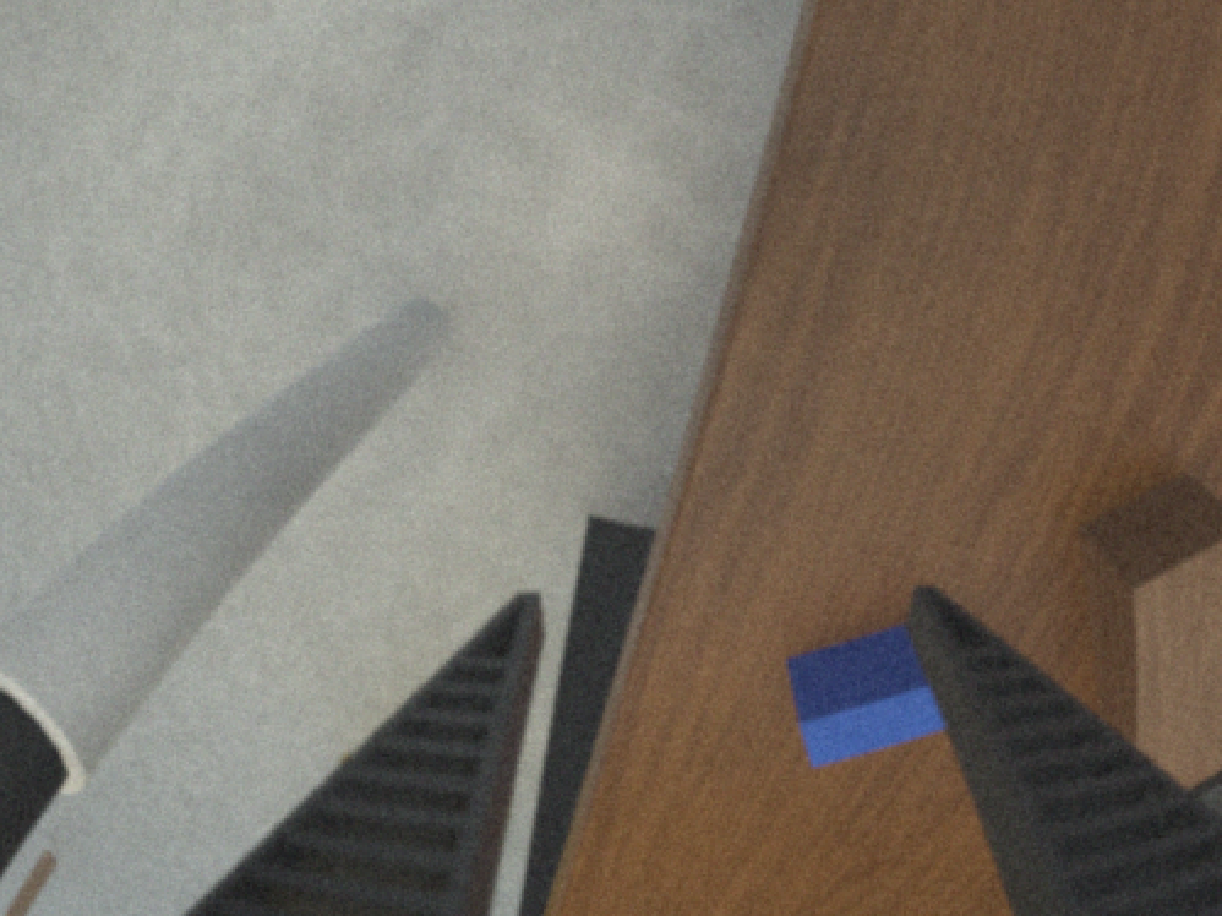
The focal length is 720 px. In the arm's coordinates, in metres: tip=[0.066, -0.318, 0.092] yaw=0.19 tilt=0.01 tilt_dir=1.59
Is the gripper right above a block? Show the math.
Block: at (860, 696)
Spot straight below the gripper: (704, 420)
Offset right in the image ≈ 0.046 m
Offset up in the image ≈ -0.076 m
Image right, in the arm's axes = (cos(yaw), sin(yaw)) = (cos(0.19), sin(0.19)) = (0.982, 0.189)
Image up, in the arm's axes = (-sin(yaw), cos(yaw)) = (-0.189, 0.982)
Move = offset right · image right + offset up · image up = 0.046 · (0.982, 0.189) + (-0.076) · (-0.189, 0.982) = (0.060, -0.066) m
Target = tip + move = (0.066, -0.318) + (0.060, -0.066) = (0.126, -0.384) m
Distance to move = √(0.060² + (-0.066)²) = 0.089 m
Lined up (within 0.02 m)? 0.089 ≥ 0.02, so no
